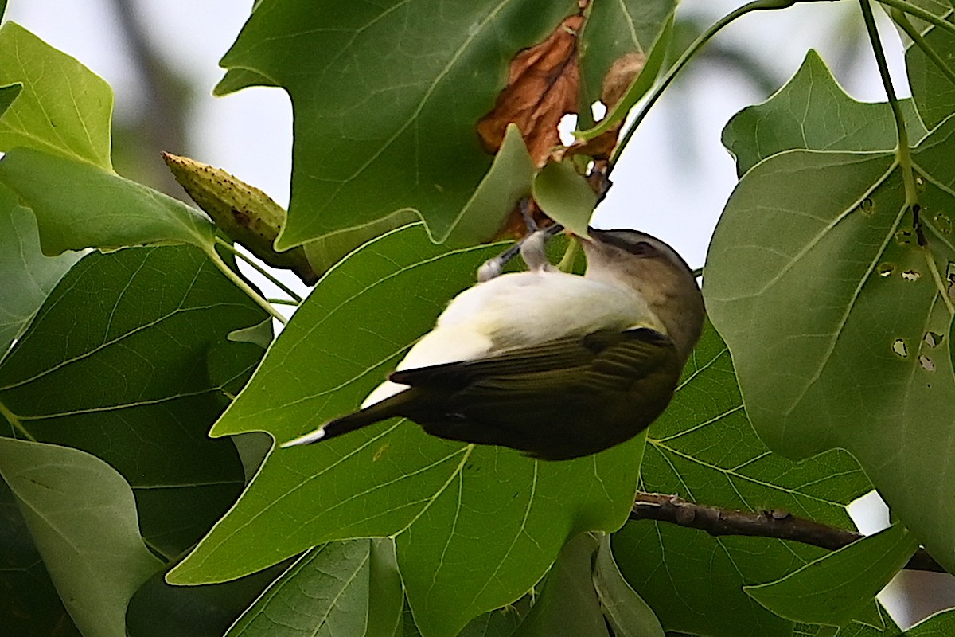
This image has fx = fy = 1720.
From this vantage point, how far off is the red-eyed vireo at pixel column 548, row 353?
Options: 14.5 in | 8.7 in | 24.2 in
14.5 in
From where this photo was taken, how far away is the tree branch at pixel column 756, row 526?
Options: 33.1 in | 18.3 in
18.3 in
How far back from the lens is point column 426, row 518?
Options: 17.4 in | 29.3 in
17.4 in
